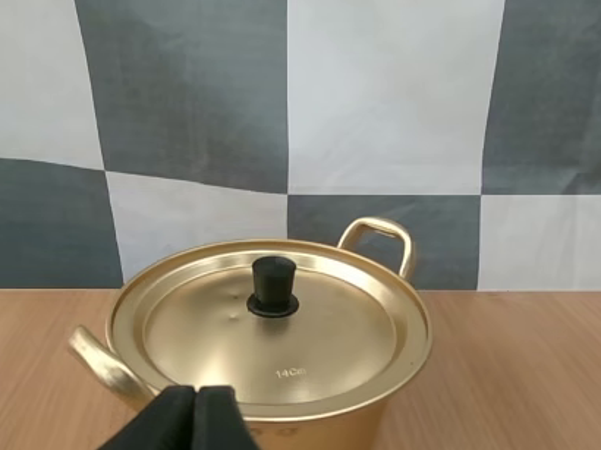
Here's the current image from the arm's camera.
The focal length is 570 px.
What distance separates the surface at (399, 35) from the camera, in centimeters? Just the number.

43.8

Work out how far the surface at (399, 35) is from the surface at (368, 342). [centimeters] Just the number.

25.4

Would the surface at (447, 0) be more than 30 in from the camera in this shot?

no

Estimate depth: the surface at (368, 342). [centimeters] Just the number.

28.5

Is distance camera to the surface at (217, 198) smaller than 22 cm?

no

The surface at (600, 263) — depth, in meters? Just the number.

0.485

